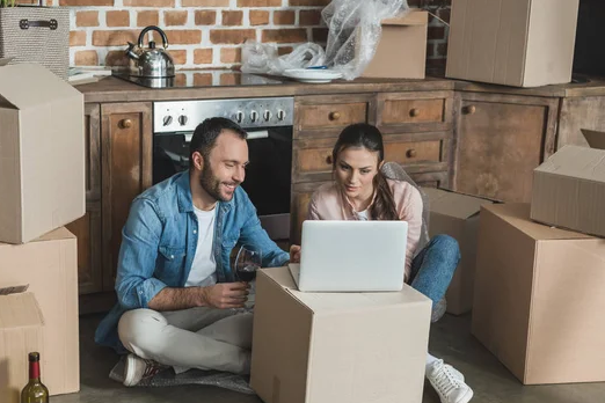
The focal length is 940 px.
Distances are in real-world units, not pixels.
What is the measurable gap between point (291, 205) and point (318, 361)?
4.43 ft

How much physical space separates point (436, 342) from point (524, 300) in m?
0.47

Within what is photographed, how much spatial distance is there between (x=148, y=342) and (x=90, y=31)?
4.94 feet

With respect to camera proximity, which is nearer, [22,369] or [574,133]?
[22,369]

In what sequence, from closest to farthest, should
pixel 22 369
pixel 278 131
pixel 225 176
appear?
pixel 22 369 < pixel 225 176 < pixel 278 131

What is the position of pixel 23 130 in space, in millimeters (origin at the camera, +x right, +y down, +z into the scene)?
(-749, -192, 2504)

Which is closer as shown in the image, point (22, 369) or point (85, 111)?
point (22, 369)

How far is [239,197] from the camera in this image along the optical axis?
312 cm

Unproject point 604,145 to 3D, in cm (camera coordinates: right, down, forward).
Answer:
(106, -20, 332)

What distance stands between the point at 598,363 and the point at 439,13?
6.80 ft

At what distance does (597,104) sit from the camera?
13.0ft

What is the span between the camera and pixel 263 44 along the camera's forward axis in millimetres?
4099

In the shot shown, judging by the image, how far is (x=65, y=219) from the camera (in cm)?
279

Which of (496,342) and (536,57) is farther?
(536,57)

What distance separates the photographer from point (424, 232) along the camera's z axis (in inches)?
131

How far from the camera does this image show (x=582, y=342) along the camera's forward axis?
2.97 metres

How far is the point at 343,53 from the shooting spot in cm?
395

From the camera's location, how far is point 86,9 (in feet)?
12.2

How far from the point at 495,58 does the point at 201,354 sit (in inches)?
72.6

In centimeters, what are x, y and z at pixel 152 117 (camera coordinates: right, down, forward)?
(-54, -30, 336)

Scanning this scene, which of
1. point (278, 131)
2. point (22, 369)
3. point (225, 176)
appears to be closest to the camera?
point (22, 369)

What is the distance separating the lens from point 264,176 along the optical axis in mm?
3650

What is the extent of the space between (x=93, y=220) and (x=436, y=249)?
4.01 ft
